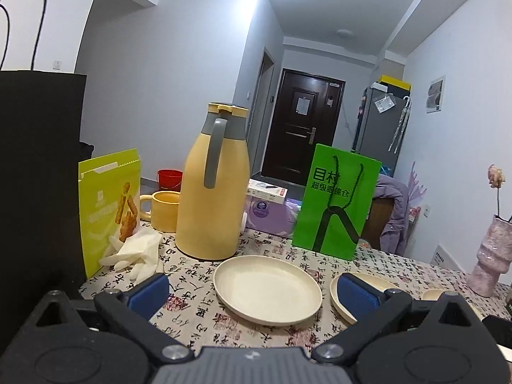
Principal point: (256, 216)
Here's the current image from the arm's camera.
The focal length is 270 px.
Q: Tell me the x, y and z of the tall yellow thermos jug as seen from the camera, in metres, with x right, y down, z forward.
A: -0.065, -0.072, 0.458
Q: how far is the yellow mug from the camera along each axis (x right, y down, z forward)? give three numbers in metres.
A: -0.217, 0.008, 0.611
